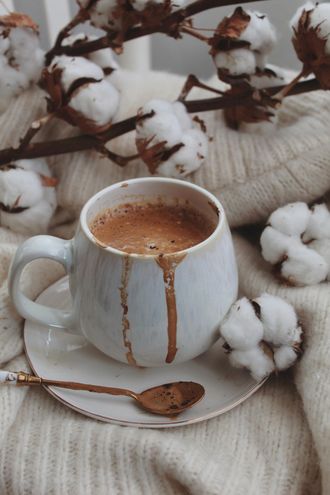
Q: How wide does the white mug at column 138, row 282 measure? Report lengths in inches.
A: 5
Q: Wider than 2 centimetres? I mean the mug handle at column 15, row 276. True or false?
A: true
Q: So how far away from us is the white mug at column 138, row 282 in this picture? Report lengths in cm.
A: 35
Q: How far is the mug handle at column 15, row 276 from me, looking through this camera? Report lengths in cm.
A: 37
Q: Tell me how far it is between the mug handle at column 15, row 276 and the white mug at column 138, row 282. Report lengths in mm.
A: 77
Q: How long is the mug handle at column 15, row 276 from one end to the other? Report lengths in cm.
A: 5
